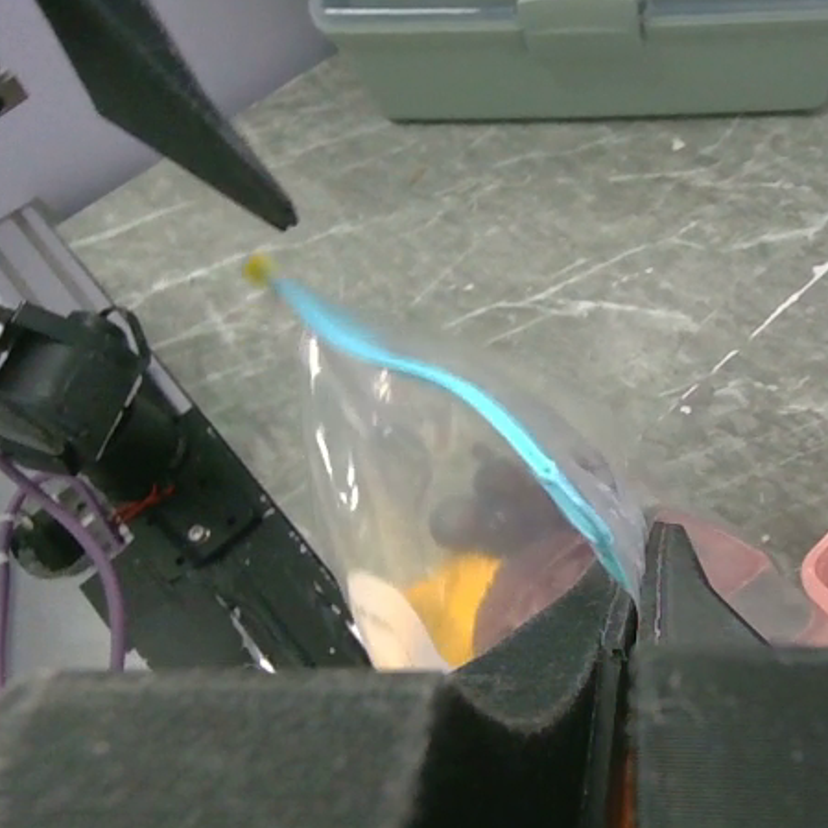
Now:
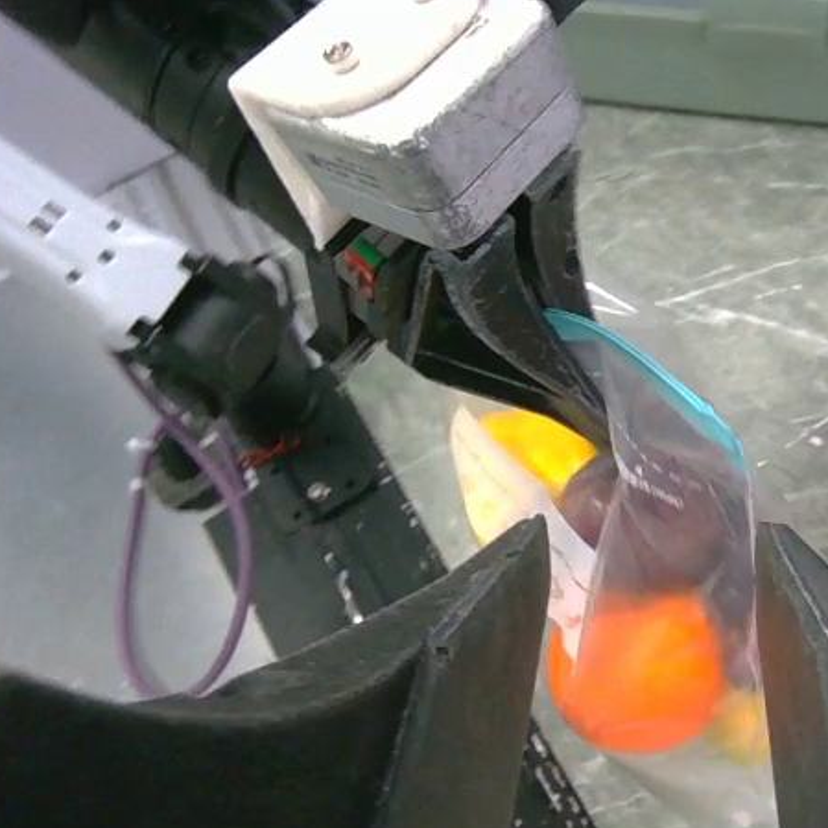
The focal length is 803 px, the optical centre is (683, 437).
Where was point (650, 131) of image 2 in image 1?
[490, 143]
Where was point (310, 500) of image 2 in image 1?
[191, 544]
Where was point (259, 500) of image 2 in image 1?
[137, 554]
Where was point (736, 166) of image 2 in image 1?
[577, 166]
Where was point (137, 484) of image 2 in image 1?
[0, 558]
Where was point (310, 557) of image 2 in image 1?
[198, 600]
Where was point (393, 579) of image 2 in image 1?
[288, 606]
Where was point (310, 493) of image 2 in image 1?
[190, 537]
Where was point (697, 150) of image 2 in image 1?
[538, 155]
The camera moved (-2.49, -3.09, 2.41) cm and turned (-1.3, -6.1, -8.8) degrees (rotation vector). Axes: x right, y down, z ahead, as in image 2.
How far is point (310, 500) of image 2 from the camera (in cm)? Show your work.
Same point in image 1: (191, 544)
Lens distortion: small
Without the rotation = (191, 544) rotated by (1.3, 6.1, 8.8) degrees = (294, 454)
Disparity in y = 454 - 500 = -46 px
Pixels from centre = 454 - 437 = 17 px
Depth = (focal length * move down - pixels from centre * move ahead) / disparity = (803 * (-3.09) - 17 * 2.41) / (-46) = (-2481.27 - 40.97) / (-46) = -2522.24 / (-46) = 54.8 cm
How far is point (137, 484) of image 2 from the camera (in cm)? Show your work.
Same point in image 1: (0, 558)
Lens distortion: too large to triangulate
Depth ≈ 56.5 cm
